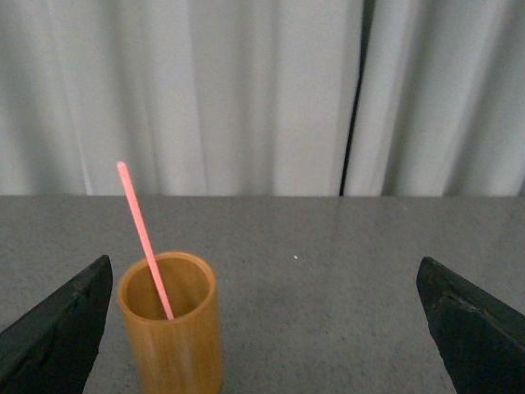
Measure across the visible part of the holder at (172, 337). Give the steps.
Actual size: about 6.9 cm
Edge pixels: (127, 331), (218, 324)
Size in the image = sqrt((218 - 127)^2 + (331 - 324)^2) = 91 px
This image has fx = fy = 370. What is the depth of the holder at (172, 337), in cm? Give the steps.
Distance = focal length * actual size / size in the image = 370 * 6.9 / 91 = 28.1 cm
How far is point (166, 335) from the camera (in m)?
0.26
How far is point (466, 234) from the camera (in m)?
0.55
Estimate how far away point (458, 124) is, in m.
0.56
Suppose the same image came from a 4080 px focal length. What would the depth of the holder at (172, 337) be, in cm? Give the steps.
Distance = focal length * actual size / size in the image = 4080 * 6.9 / 91 = 309.4 cm
